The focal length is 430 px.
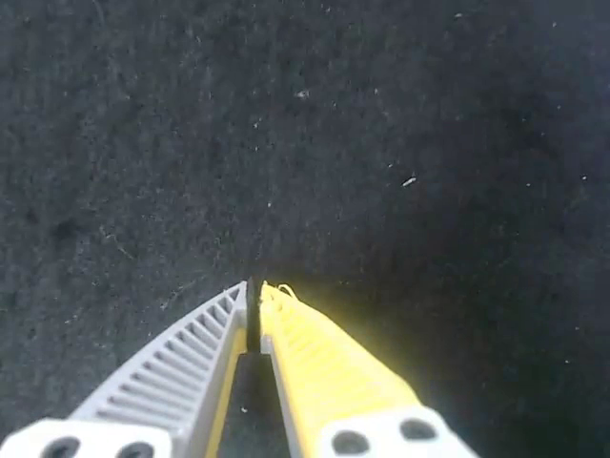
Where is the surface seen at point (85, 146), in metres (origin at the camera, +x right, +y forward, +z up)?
(-0.078, 0.154, 0.029)

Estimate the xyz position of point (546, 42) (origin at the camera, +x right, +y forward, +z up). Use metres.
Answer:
(0.086, 0.154, 0.067)

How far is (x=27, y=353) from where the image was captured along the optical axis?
0.472ft

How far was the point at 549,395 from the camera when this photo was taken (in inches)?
5.39

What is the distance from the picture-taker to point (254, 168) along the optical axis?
0.494ft

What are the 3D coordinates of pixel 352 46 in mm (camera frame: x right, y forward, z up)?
(17, 156, 66)

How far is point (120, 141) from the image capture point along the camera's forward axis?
0.153 metres

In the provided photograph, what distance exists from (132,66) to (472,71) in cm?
12.2

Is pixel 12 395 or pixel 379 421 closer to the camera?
pixel 379 421

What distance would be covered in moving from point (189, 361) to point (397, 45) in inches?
5.01

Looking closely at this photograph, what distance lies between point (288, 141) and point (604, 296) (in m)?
0.117

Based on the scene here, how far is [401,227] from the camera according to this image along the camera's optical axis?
14.6cm

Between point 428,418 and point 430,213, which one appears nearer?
point 428,418

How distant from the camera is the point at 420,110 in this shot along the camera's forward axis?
0.498 ft

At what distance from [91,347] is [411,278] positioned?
109 millimetres

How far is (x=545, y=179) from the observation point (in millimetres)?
147

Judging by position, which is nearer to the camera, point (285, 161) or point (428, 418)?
point (428, 418)

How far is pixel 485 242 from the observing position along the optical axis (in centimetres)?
14.5

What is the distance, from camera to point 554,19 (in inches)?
6.11

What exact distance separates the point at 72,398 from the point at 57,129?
9.3cm

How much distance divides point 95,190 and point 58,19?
0.224 feet
